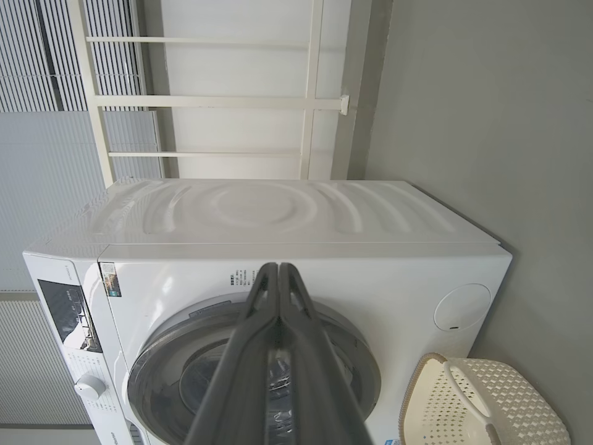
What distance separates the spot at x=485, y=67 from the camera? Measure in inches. 24.2
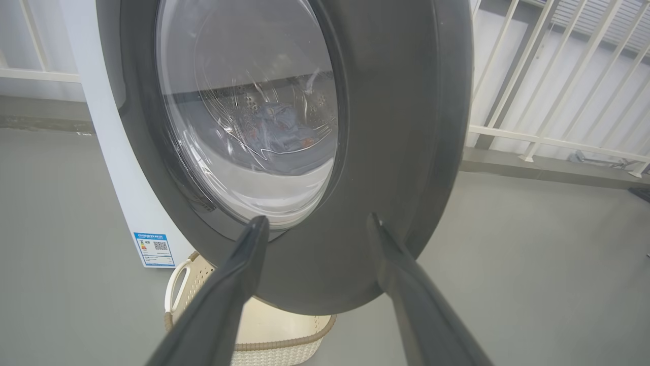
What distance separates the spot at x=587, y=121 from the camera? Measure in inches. 50.5
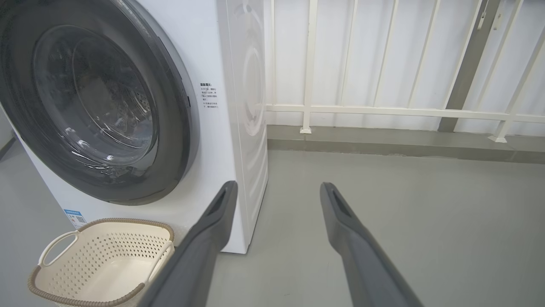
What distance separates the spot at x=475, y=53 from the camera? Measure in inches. 40.6
